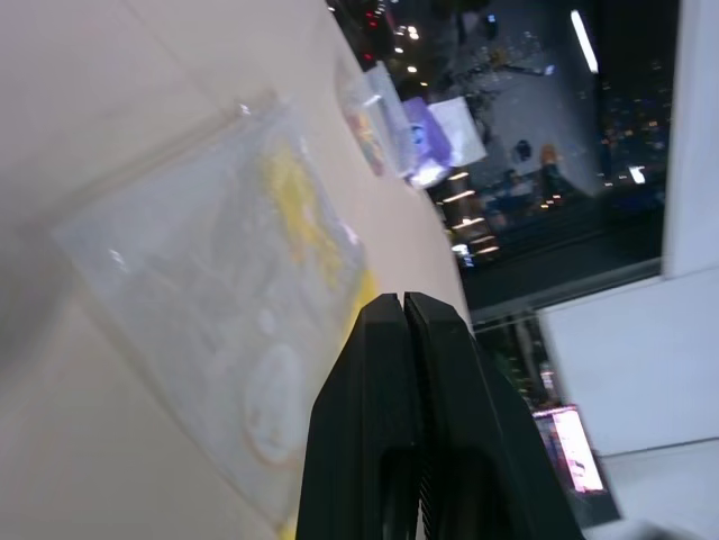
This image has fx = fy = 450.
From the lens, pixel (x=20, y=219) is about 11.2 centimetres away.
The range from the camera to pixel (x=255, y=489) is 16.2 centimetres.
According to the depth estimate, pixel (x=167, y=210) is 16.0 centimetres from the camera.
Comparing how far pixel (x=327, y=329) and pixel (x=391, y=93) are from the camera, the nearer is pixel (x=327, y=329).
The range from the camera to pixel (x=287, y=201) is 25.2 centimetres.
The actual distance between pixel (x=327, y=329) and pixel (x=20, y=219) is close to 16.5 centimetres.
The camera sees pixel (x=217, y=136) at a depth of 20.6 centimetres.
